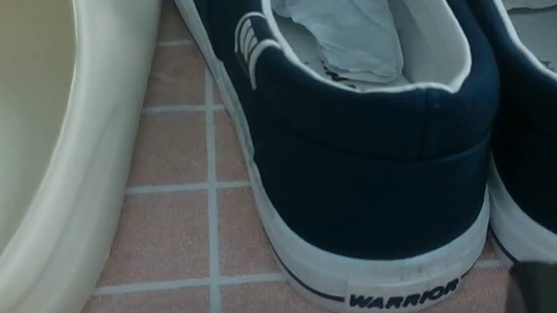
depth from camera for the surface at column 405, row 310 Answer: 261 millimetres
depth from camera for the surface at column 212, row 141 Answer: 317 millimetres
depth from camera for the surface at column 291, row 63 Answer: 226 millimetres
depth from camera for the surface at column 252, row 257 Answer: 281 millimetres
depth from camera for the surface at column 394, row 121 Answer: 216 millimetres
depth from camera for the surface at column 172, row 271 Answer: 277 millimetres
